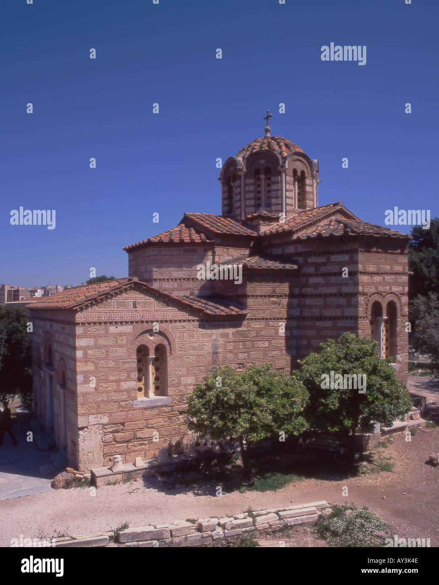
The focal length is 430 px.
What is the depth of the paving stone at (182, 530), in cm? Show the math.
Edges: (170, 532), (192, 528)
True span ~ 37.9 cm
Span in the image = sqrt((192 - 170)**2 + (532 - 528)**2) = 22 px
Depth = focal length * true span / span in the image = 430 * 37.9 / 22 = 740.8 cm
